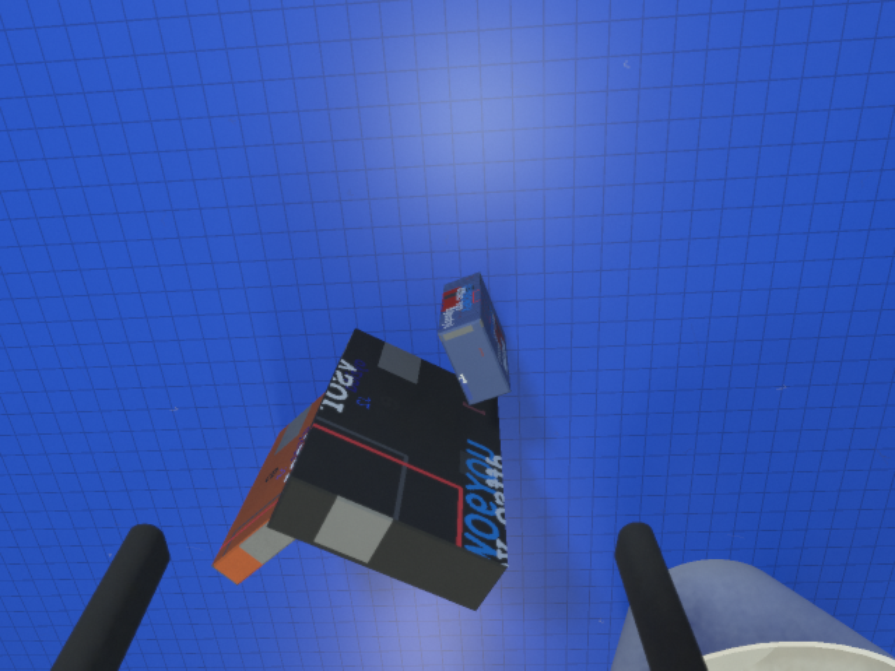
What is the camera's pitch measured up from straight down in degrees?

24 deg.

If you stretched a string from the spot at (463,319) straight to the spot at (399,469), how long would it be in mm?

60 mm.

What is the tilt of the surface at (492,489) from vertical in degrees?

0 deg.

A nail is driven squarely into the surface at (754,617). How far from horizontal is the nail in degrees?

23 deg.

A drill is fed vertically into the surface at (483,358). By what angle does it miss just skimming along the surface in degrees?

90 deg.

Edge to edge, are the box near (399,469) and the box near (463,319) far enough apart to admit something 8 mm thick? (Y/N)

Y.

